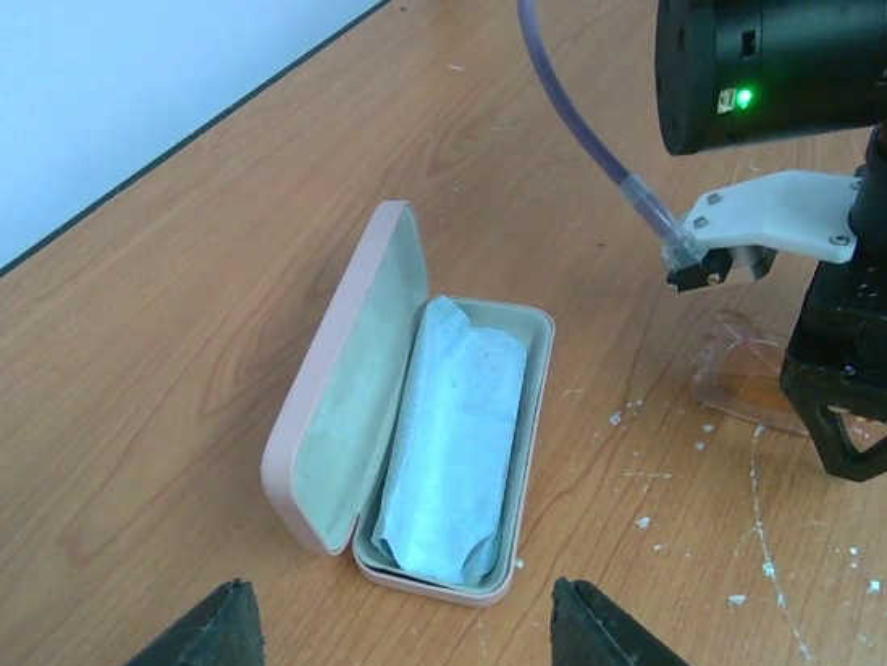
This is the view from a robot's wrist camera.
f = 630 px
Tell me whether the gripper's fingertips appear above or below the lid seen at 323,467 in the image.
Below.
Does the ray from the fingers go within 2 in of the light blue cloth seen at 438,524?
Nope.
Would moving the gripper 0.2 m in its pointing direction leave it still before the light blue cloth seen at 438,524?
Nope.
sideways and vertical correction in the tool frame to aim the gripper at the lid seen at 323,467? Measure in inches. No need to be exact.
Left 1 in; down 2 in.
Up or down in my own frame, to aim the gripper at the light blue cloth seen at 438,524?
Down.
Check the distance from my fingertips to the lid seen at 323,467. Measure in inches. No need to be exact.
6 in.
